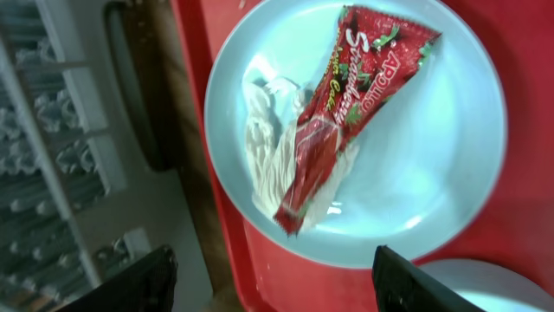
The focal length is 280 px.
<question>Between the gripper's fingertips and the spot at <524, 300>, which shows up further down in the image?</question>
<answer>the spot at <524, 300></answer>
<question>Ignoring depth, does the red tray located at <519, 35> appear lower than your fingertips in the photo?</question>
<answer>no</answer>
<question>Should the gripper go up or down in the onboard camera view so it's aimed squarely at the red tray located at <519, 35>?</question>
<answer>up</answer>
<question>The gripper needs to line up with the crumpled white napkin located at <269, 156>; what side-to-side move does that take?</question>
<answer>left: 0.4 centimetres</answer>
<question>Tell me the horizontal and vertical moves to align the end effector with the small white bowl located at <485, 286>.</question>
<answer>right: 11.2 centimetres, down: 5.3 centimetres</answer>
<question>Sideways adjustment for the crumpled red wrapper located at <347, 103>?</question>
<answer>right: 4.1 centimetres</answer>
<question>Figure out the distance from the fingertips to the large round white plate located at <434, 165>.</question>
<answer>12.4 centimetres</answer>
